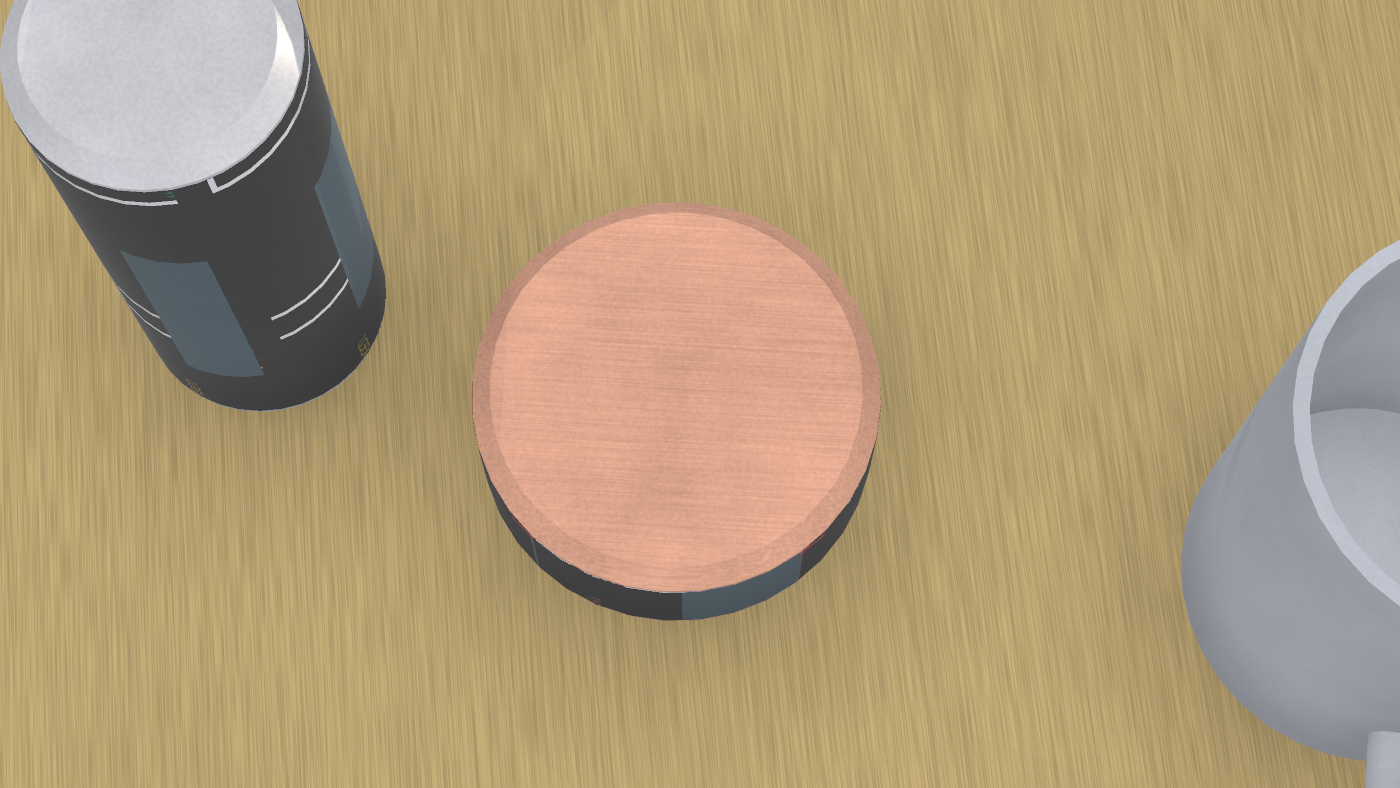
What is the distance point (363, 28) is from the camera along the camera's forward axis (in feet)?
1.943

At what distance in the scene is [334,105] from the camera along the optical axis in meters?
0.586

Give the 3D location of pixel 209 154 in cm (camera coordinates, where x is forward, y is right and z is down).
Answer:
(43.9, -8.4, -4.1)

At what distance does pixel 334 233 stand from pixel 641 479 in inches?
3.14

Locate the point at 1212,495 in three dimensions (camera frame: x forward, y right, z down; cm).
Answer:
(52.5, 10.5, 2.1)

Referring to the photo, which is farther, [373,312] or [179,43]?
[373,312]

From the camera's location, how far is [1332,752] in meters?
0.538

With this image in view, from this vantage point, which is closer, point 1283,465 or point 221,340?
point 1283,465

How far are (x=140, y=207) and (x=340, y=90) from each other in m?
0.146

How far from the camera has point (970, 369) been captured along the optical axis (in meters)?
0.567

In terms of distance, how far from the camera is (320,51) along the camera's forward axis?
590mm

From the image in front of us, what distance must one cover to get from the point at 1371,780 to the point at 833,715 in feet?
0.363

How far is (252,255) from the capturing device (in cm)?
47.8

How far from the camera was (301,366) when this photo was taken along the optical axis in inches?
21.22

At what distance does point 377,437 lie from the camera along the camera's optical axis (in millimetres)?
562

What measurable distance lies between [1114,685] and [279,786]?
17.8 centimetres

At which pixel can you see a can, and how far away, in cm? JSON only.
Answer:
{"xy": [205, 185], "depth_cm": 44.3}

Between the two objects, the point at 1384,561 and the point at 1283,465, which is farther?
the point at 1384,561
